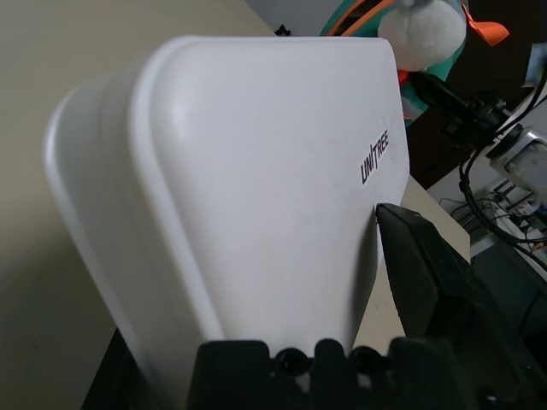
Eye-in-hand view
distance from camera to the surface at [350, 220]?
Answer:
11.1 centimetres.
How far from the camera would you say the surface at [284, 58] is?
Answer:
8.6 centimetres.
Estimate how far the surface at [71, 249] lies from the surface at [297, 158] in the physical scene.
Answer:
13.6 centimetres.
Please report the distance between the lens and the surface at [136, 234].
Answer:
6.1 centimetres.
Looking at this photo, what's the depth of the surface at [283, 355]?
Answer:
6.1 centimetres.
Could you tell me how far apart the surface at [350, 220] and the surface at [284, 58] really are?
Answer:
5.4 centimetres.
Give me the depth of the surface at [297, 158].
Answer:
8.3 centimetres.
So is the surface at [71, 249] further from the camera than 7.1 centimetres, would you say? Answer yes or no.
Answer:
Yes.
